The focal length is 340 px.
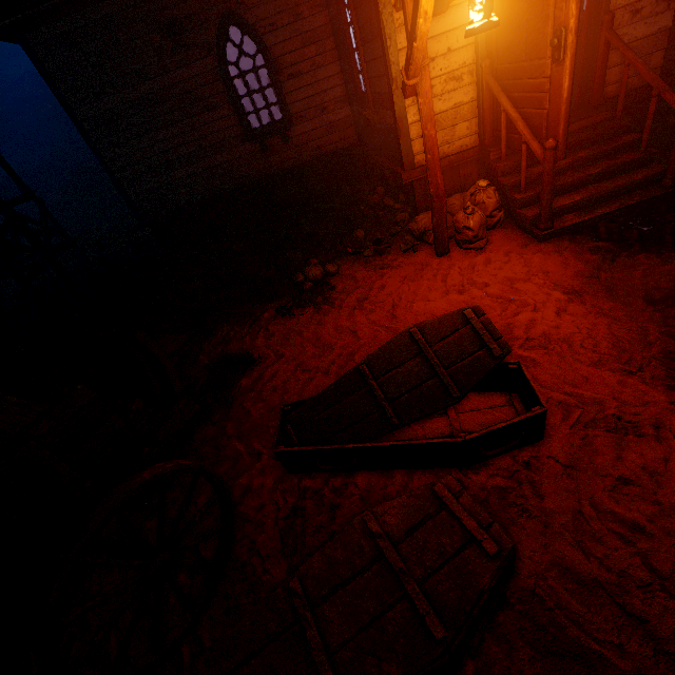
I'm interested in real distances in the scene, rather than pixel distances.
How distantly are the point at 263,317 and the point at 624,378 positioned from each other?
163 inches

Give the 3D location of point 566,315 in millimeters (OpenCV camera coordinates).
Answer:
(2229, -210, 3279)

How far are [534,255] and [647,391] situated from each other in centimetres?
224

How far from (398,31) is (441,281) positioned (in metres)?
3.21

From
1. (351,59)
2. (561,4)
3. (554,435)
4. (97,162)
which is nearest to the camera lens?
(554,435)

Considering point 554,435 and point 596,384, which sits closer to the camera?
point 554,435

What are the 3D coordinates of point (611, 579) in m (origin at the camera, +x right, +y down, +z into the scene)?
(1.45, 1.28, 1.78)

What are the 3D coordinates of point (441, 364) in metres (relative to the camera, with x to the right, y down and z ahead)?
(0.84, 0.22, 2.71)

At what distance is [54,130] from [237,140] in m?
35.6

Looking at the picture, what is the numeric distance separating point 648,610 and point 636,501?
57cm

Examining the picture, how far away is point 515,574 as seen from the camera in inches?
75.3

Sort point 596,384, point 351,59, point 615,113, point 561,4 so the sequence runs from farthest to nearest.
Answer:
1. point 351,59
2. point 615,113
3. point 561,4
4. point 596,384

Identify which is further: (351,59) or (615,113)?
(351,59)

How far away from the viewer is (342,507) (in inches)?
98.0

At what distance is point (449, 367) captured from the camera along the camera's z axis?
2693 mm

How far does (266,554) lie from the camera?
2.41 m

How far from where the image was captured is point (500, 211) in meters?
4.91

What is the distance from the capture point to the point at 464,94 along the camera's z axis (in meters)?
4.78

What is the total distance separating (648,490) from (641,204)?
401 centimetres

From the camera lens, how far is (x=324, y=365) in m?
3.79

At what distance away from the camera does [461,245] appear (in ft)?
15.7

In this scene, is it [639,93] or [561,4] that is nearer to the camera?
[561,4]

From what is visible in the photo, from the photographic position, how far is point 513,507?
2.18m
